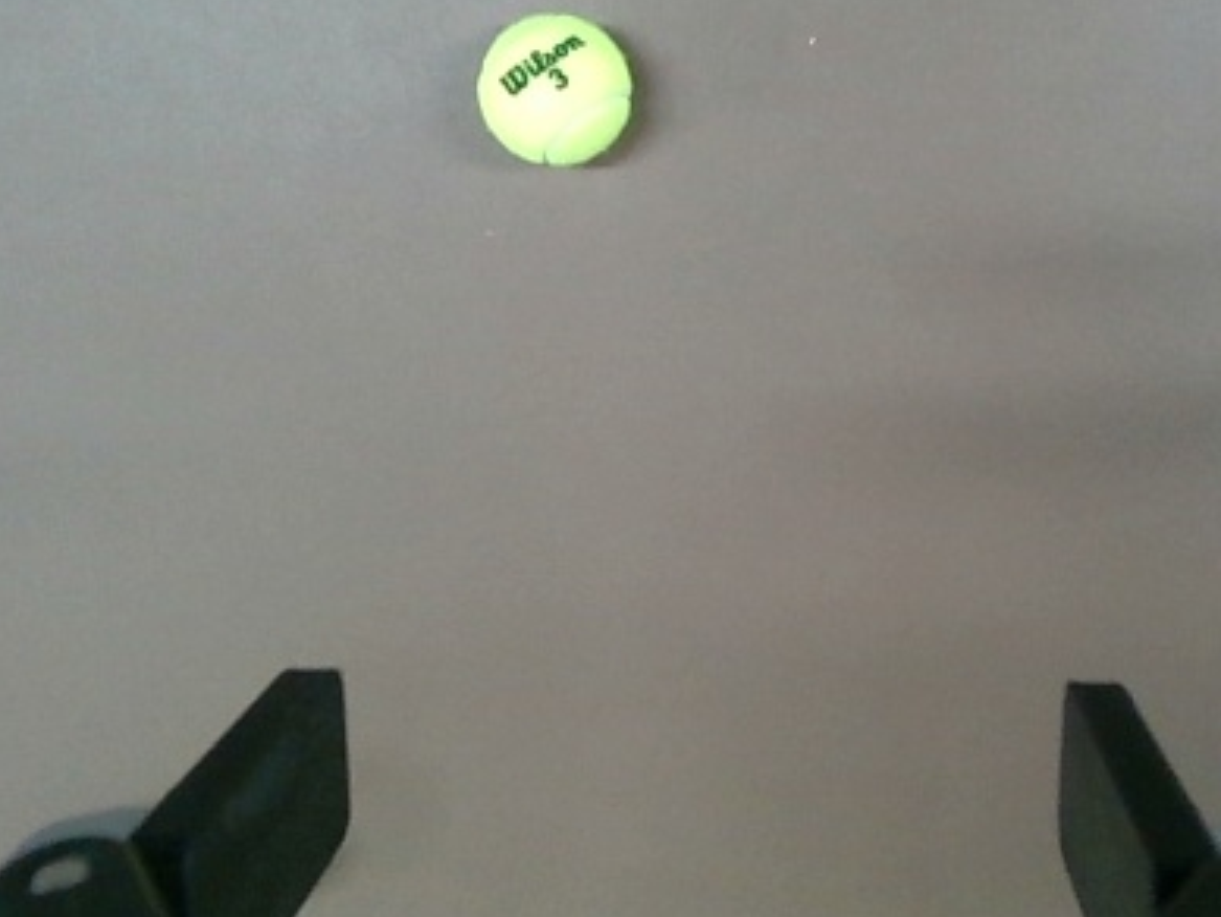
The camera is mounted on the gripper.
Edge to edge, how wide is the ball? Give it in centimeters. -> Something like 6.6 cm.
